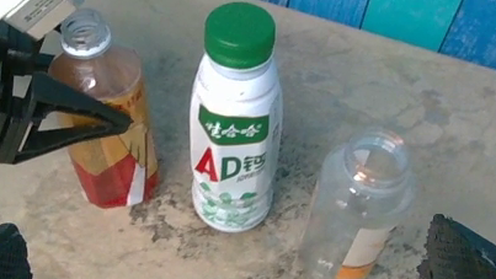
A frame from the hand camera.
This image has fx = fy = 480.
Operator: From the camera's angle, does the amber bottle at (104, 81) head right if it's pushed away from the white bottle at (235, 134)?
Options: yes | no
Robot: no
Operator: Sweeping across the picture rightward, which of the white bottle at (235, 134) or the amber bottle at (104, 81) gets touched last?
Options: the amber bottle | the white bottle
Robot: the white bottle
